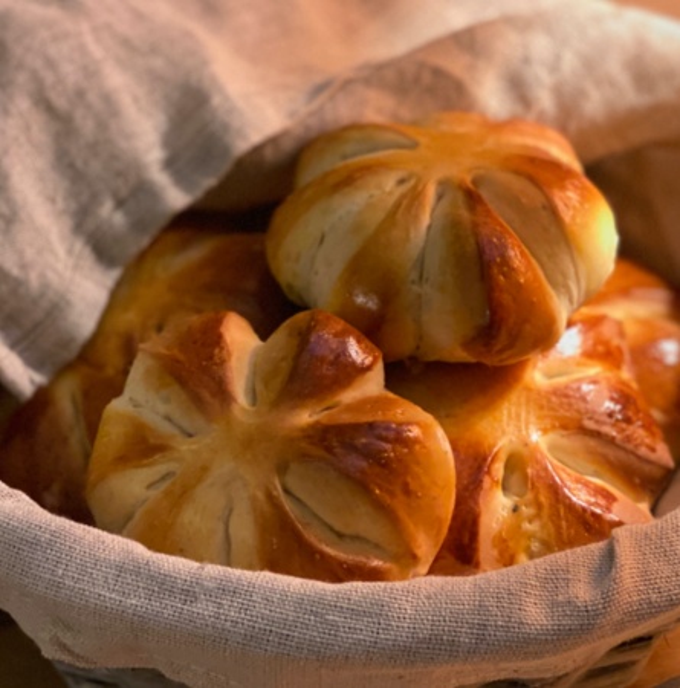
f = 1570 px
measured depth of the golden brown bread roll seen at column 274, row 454: 16.3 inches
measured depth of the spot at pixel column 164, row 353: 17.5 inches
measured depth of the spot at pixel column 396, row 497: 15.9 inches
measured depth of the spot at pixel column 226, row 344: 17.3 inches
measured depth of the spot at pixel column 558, row 280: 17.9 inches
true distance the golden brown bread roll seen at column 274, row 454 to the spot at pixel column 226, row 344: 1.6 inches
